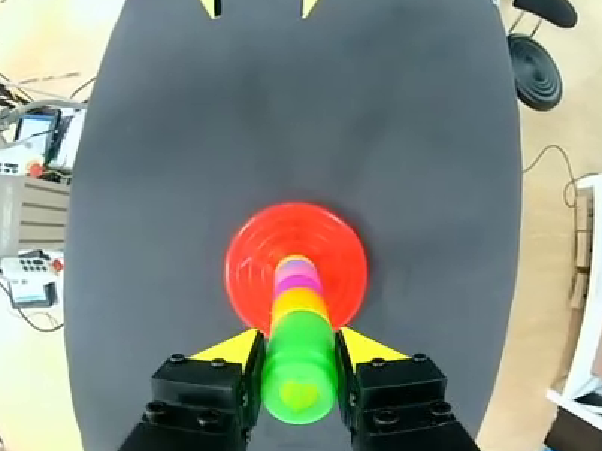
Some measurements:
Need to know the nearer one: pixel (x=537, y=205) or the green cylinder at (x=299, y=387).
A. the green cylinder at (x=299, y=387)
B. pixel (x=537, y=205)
A
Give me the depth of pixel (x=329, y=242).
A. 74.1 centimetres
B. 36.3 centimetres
B
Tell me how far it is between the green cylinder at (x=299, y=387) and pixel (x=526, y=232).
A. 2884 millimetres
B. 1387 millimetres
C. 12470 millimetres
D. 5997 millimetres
B
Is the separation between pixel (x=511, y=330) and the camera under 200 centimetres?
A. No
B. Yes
B
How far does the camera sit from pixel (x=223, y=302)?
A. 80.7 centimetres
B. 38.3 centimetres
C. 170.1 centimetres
B
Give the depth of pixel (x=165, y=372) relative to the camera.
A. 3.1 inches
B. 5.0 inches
A
